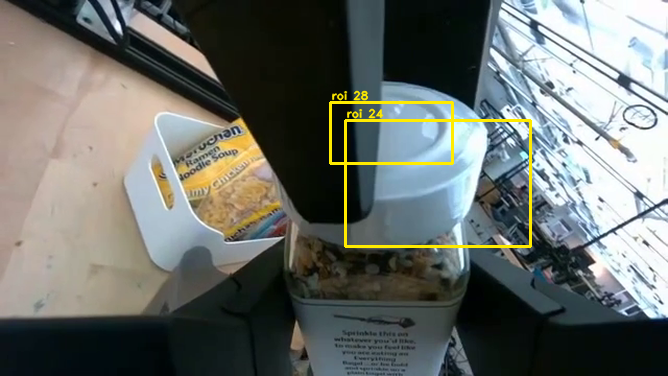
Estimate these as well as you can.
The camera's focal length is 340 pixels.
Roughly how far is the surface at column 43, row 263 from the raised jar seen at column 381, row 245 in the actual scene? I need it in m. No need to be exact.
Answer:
0.3 meters.
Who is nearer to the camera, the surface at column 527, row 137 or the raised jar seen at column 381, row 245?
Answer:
The raised jar seen at column 381, row 245.
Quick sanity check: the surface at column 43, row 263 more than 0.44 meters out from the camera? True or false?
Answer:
False.
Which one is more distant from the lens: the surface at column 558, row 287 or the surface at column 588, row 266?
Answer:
The surface at column 588, row 266.
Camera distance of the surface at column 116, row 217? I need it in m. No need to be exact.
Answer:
0.3 meters.
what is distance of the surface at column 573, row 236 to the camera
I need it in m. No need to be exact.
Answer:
3.4 meters.
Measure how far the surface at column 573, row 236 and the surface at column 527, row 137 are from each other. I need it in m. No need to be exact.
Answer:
1.3 meters.
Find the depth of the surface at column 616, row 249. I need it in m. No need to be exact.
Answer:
3.2 meters.
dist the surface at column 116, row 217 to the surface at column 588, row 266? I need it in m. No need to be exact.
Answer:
3.9 meters.
